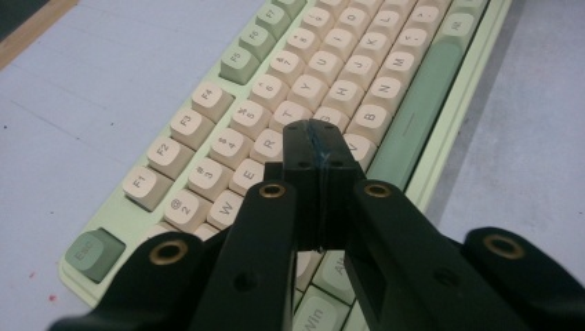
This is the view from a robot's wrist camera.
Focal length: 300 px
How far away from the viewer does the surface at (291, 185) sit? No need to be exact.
9 centimetres.

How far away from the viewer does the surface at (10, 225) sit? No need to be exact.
20 centimetres.

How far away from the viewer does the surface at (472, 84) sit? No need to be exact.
15 centimetres.

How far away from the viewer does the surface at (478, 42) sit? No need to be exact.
16 centimetres.

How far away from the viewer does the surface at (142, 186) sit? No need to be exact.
14 centimetres.

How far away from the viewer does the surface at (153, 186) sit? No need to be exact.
14 centimetres.

